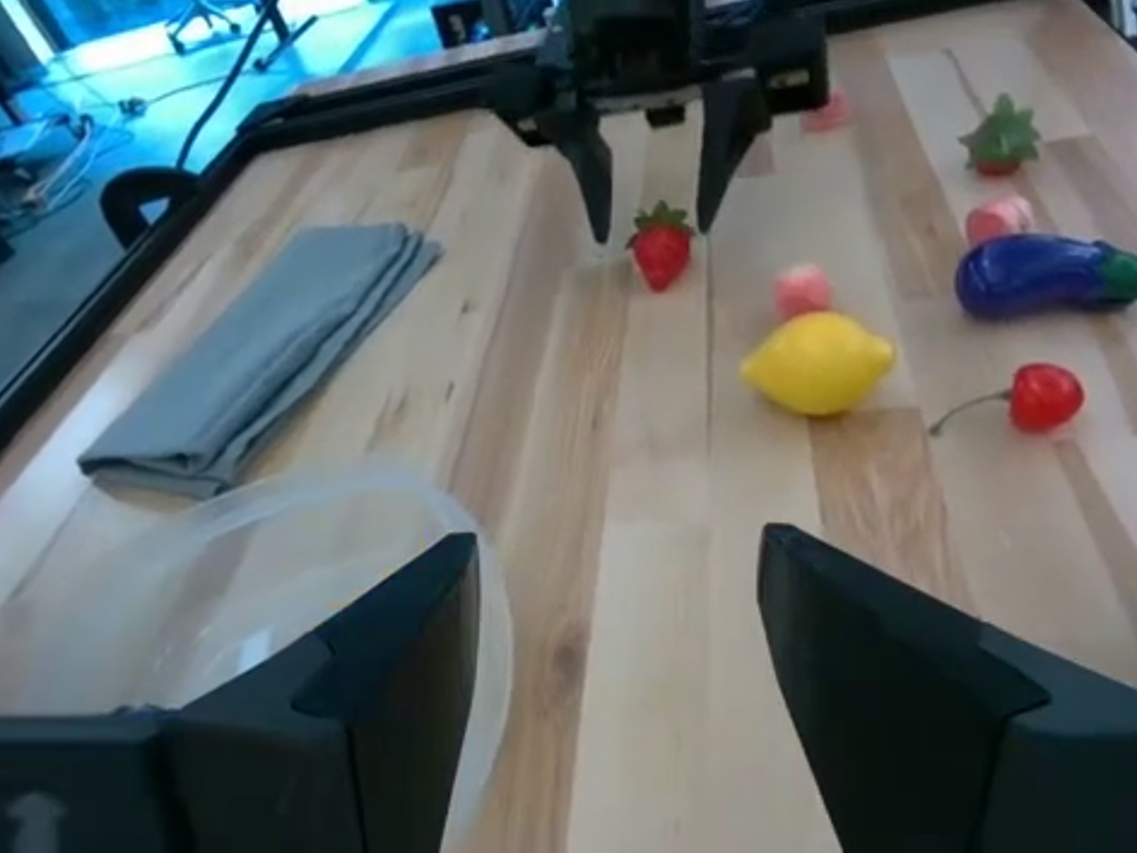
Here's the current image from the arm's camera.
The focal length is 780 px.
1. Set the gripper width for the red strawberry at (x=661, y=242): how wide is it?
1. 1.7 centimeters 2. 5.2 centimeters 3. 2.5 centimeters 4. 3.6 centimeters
4
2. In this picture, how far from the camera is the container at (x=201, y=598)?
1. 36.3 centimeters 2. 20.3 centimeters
1
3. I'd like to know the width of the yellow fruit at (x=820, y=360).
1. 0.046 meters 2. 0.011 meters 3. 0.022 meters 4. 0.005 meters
1
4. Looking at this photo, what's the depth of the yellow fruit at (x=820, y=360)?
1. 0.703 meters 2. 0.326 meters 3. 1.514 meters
2
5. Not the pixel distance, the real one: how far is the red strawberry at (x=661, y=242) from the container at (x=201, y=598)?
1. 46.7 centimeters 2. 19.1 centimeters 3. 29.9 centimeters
3
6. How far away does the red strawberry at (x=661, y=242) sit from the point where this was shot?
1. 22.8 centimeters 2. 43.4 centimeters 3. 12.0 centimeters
2
